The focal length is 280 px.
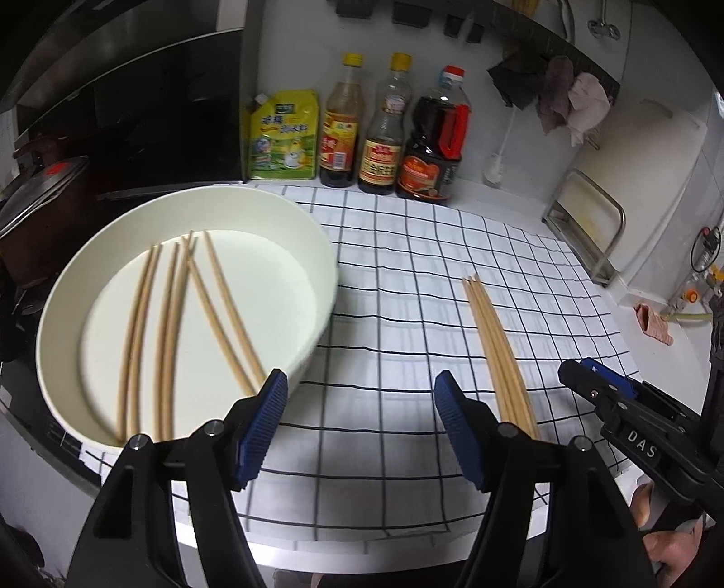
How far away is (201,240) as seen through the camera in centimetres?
28.7

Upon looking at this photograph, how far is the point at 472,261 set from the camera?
1.233 ft

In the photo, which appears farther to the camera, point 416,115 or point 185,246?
point 416,115

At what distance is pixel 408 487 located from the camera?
0.172 metres

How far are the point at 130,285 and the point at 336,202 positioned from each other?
1.002 ft

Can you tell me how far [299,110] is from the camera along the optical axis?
1.328 feet

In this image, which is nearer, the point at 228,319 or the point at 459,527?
the point at 459,527

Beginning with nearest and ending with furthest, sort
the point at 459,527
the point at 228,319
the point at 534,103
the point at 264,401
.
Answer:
the point at 264,401 → the point at 459,527 → the point at 228,319 → the point at 534,103

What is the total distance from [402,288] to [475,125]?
38.5 cm

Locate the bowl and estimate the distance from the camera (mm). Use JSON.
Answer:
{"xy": [316, 253], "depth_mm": 242}

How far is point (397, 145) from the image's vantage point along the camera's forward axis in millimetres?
403

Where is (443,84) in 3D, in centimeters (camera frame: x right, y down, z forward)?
(13.1, -35.0, 32.6)

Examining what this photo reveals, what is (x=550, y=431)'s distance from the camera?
0.213 metres

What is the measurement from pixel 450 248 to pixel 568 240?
329 mm

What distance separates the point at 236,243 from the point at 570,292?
1.644 feet

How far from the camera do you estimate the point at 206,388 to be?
180mm

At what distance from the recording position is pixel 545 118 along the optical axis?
1.071 feet

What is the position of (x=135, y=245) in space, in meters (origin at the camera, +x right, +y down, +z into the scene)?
(-0.274, -0.071, 0.248)
